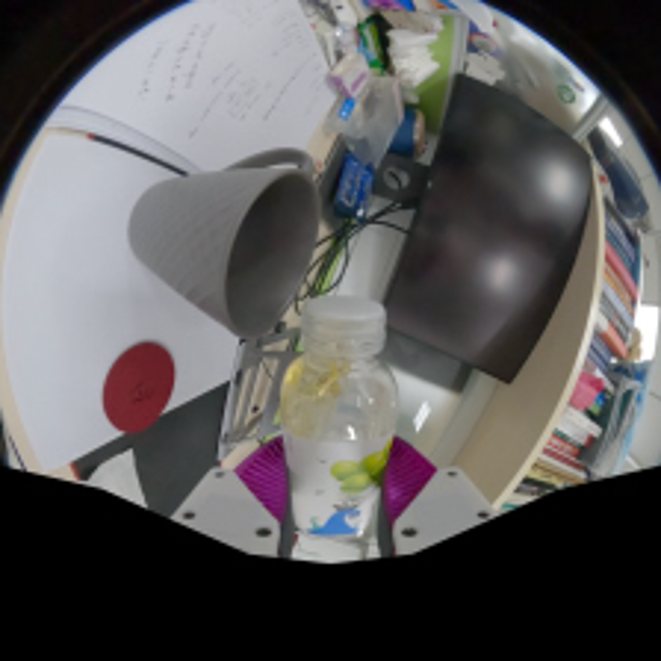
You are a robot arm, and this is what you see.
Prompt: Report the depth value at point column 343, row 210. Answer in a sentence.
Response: Point column 343, row 210 sits about 39.0 cm away.

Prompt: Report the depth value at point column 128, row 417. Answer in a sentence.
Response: Point column 128, row 417 sits about 15.1 cm away.

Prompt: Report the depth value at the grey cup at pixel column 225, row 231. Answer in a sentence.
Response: The grey cup at pixel column 225, row 231 sits about 7.5 cm away.

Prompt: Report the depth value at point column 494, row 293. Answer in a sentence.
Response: Point column 494, row 293 sits about 38.7 cm away.

